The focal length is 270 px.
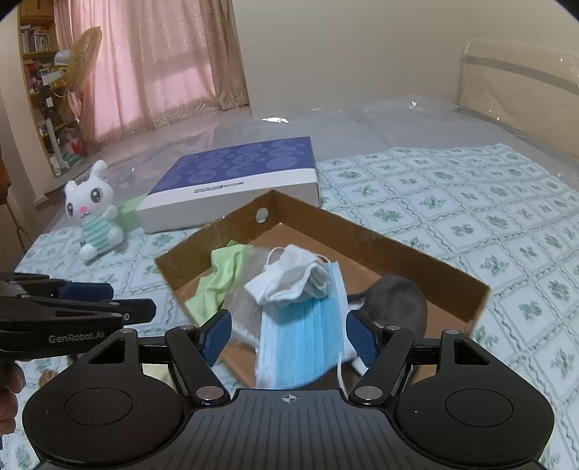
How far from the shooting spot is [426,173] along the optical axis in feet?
1.698

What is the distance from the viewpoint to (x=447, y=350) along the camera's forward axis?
0.229 ft

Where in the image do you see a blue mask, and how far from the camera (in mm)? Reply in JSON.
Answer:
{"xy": [308, 340], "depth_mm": 245}

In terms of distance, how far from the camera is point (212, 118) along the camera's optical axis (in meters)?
1.490

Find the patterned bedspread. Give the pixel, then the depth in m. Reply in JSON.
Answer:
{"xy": [489, 217], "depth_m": 0.383}

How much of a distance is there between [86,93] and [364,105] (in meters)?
2.007

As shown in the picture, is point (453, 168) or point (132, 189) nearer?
point (453, 168)

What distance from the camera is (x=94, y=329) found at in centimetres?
11.4

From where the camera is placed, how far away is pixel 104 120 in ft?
5.149

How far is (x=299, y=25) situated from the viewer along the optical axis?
36.03 inches

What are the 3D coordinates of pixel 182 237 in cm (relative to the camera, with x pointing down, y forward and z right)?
(-2.4, 47.3, -19.7)

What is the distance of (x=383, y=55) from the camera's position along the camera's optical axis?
1.035m

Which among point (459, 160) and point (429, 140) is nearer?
point (459, 160)

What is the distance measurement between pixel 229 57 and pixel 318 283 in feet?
6.042

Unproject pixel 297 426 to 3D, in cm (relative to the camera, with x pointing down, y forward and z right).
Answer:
(3.6, 4.7, 0.2)

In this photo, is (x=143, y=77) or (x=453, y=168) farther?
(x=143, y=77)

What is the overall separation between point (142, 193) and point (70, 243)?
25.1cm

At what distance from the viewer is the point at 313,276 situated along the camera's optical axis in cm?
26.1

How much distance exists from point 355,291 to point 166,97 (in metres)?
1.984
